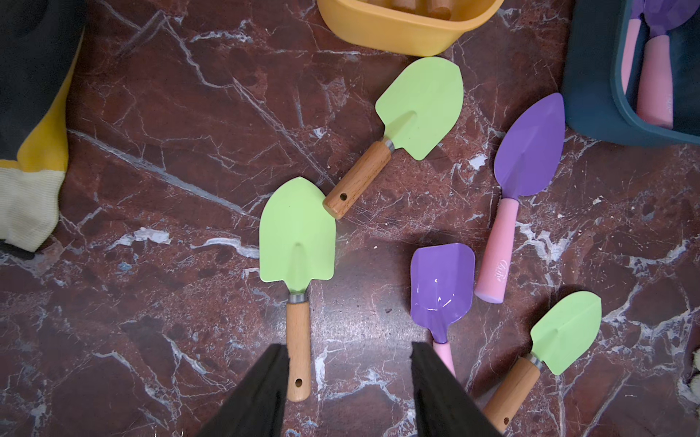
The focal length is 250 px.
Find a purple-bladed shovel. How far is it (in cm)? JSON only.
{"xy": [528, 155], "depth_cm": 26.7}
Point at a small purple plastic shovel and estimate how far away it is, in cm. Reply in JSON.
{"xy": [441, 264], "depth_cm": 24.8}
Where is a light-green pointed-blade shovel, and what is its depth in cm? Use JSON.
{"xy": [297, 226], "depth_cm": 24.4}
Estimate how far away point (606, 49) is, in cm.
22.3
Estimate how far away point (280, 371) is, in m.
0.09
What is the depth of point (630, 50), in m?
0.25
